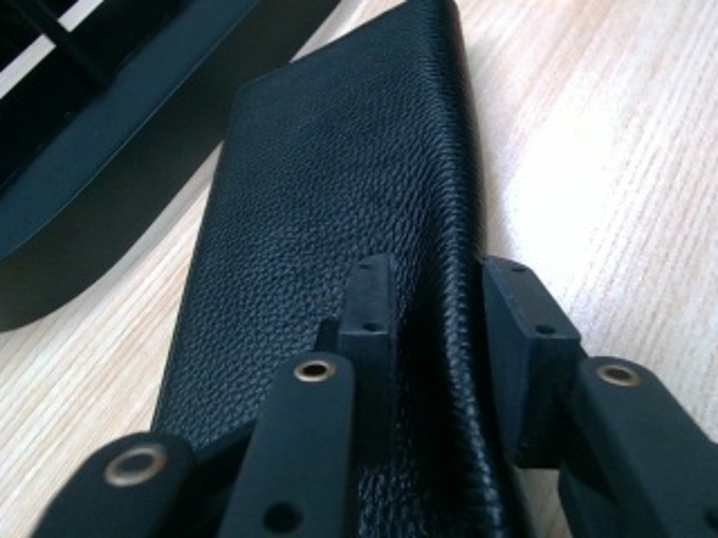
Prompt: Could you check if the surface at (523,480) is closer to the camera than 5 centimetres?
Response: No.

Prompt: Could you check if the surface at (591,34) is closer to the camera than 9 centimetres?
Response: No.

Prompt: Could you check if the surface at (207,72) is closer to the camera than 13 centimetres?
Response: No.

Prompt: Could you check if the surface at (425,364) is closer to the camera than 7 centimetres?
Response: No.

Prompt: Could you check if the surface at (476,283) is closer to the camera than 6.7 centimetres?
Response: No.

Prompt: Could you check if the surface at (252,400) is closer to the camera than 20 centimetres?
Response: Yes.

